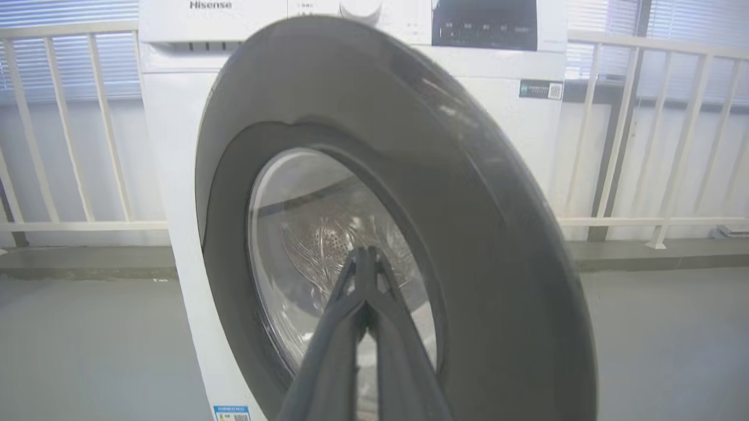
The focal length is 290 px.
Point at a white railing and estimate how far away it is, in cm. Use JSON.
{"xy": [89, 30], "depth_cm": 93.1}
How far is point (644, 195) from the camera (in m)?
1.33
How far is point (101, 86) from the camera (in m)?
1.00
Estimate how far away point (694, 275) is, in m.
1.24
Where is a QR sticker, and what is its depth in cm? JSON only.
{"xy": [555, 86], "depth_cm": 39.6}
